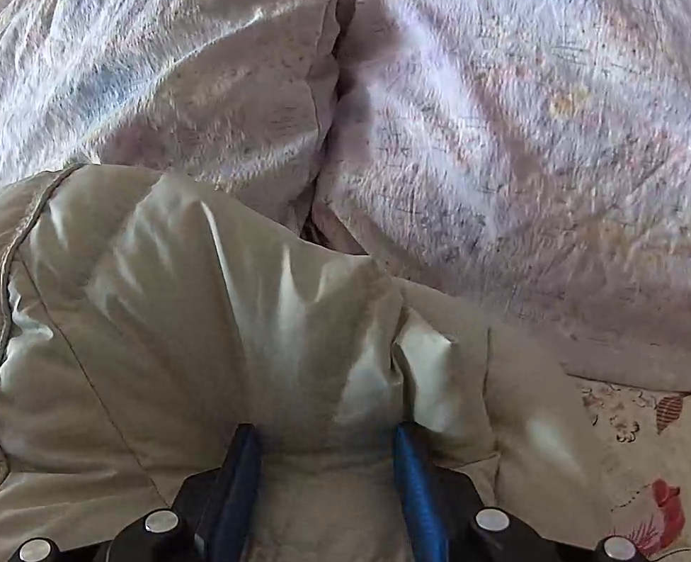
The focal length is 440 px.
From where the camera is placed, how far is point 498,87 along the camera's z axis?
0.185 m

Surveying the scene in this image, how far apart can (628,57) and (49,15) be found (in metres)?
0.363

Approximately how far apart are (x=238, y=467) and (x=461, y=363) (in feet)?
0.211

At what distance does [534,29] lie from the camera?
0.553 ft

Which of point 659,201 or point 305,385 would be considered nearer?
point 305,385

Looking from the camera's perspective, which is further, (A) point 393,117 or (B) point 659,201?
(A) point 393,117

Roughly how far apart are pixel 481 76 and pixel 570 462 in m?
0.170

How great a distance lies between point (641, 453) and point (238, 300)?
0.596 ft

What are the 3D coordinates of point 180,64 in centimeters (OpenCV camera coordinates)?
(-8.8, -12.1, 20.5)

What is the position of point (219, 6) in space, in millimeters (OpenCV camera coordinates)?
(-67, -155, 201)

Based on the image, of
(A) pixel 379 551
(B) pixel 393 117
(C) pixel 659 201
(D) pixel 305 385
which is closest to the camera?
(A) pixel 379 551

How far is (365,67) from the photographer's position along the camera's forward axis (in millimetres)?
225

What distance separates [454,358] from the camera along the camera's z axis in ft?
0.364

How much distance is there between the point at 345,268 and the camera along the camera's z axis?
122mm

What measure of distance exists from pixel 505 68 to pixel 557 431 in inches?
6.35

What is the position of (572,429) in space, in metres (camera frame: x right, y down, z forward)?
(0.070, 0.043, 0.115)

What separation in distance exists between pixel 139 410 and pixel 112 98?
0.721 ft

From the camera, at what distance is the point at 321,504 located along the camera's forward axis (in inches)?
4.05

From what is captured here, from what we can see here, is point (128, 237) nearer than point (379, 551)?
No

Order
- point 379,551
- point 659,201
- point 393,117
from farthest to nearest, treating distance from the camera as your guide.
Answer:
1. point 393,117
2. point 659,201
3. point 379,551

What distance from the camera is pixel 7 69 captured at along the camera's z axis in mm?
249

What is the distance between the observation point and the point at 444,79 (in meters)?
0.197

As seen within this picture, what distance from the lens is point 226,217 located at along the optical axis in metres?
0.126
